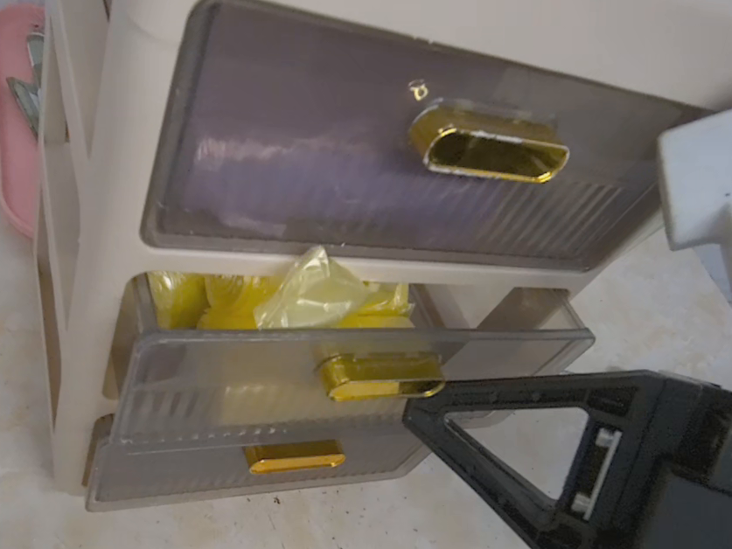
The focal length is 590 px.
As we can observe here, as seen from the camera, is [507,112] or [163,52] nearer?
[163,52]

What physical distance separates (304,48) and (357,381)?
11.4 centimetres

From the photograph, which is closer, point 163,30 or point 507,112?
point 163,30

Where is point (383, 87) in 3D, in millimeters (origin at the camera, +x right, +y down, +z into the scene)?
(2, -44, 170)

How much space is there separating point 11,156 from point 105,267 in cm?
24.7

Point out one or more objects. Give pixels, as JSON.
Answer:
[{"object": "bottom drawer", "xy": [177, 470]}]

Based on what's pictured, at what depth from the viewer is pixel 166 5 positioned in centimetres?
13.3

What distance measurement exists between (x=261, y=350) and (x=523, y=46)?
0.109m

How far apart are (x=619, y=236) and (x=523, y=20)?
0.397 feet

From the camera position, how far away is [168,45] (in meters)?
0.139

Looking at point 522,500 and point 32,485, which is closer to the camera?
point 522,500

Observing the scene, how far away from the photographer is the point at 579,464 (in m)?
0.198

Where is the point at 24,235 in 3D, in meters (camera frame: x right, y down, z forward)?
(-0.209, -0.025, 0.332)

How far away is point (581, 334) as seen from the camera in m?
0.298

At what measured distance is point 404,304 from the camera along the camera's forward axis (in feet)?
0.852

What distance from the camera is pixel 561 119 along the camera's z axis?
204 mm

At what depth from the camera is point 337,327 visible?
224 millimetres

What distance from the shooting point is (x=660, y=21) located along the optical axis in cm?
18.4
